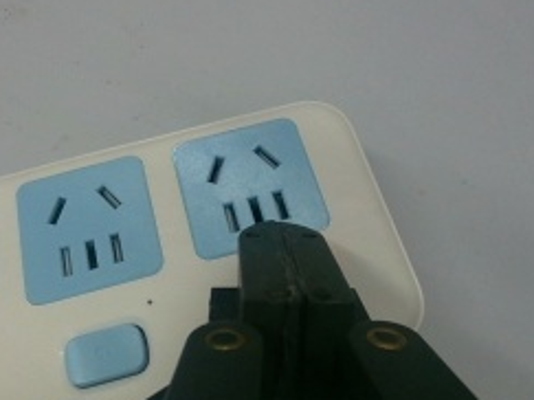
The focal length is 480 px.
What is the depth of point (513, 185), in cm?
14.9
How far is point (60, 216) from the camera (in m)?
0.122
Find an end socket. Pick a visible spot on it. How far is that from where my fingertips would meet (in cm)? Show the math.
Where the fingertips would meet: pixel (272, 264), depth ≈ 11.2 cm
End socket: pixel (249, 183), depth ≈ 12.2 cm
Ahead = object depth - fingertip depth = 12.2 - 11.2 = 1.0 cm
Right of the fingertips ≈ -0.5 cm
Down from the fingertips ≈ -2.0 cm
Total distance = √(ahead² + right² + down²) = √(1.0² + (-0.5)² + (-2.0)²) = 2.3 cm
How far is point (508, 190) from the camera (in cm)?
14.9
